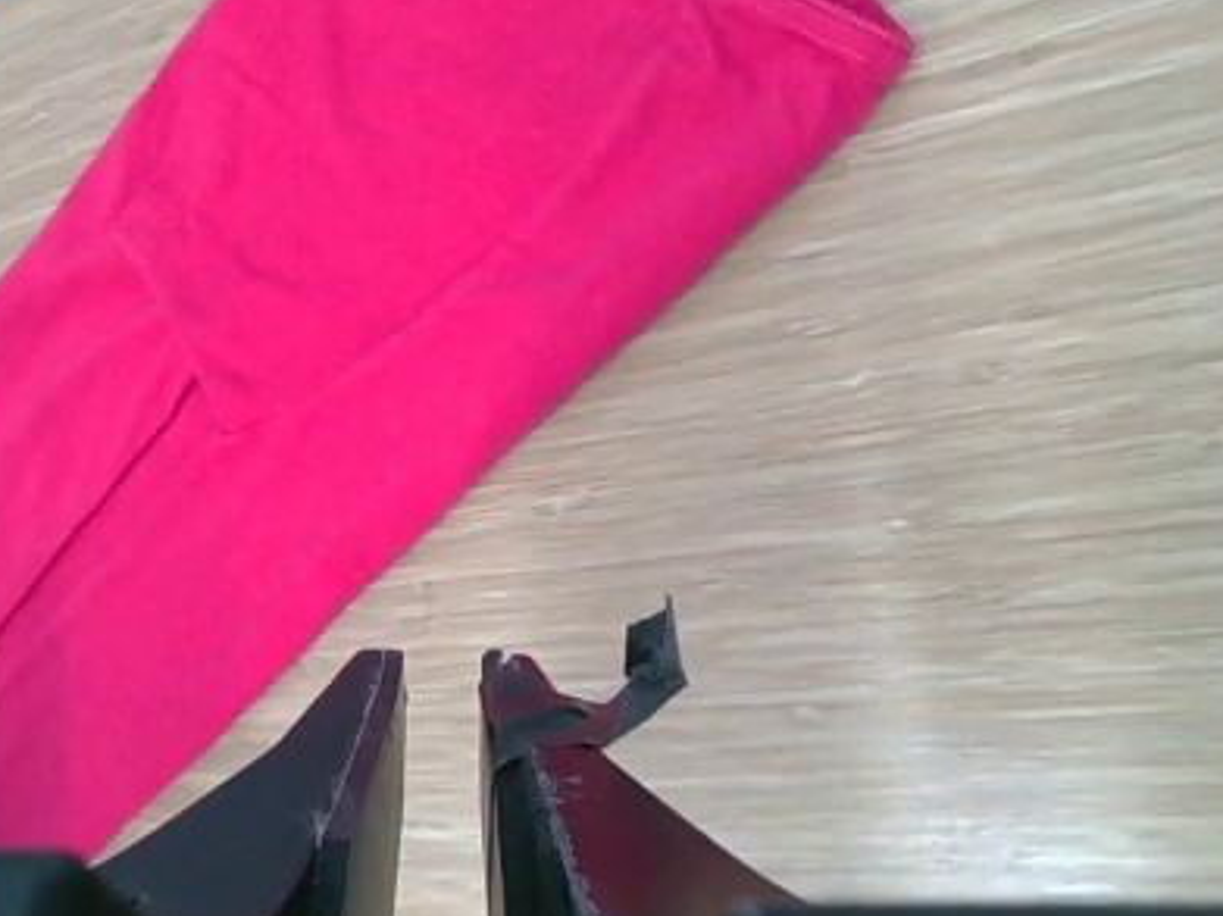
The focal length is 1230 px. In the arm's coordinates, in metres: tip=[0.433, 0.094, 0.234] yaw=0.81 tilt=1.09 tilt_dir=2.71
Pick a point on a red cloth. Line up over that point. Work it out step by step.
Red cloth: at (502, 73)
Where the gripper would land: (863, 685)
Offset right in the image: about -0.102 m
Offset up in the image: about 0.193 m
Image right, in the arm's axes = (cos(yaw), sin(yaw)) = (cos(0.81), sin(0.81)) = (0.689, 0.724)
Image up, in the arm's axes = (-sin(yaw), cos(yaw)) = (-0.724, 0.689)
Move = offset right * image right + offset up * image up = -0.102 * (0.689, 0.724) + 0.193 * (-0.724, 0.689) = (-0.210, 0.059) m
Target = tip + move = (0.433, 0.094) + (-0.210, 0.059) = (0.223, 0.153) m
Distance to move = sqrt((-0.210)^2 + 0.059^2) = 0.218 m
Lined up to begin with (within 0.02 m)? 0.218 >= 0.02, so no
